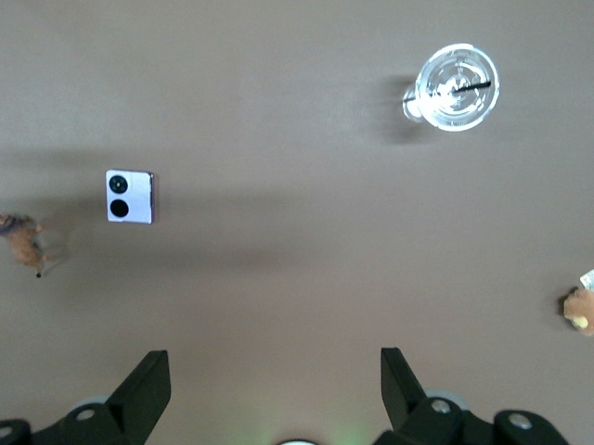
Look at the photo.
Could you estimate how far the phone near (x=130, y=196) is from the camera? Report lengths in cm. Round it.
60 cm.
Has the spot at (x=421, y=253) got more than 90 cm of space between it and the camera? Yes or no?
No.
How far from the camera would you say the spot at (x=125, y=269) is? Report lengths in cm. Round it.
64 cm.
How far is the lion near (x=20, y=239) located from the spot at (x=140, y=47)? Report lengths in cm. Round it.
37 cm.
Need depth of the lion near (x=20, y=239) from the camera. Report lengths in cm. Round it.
59 cm.
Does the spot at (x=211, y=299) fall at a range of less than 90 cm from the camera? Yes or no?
Yes.
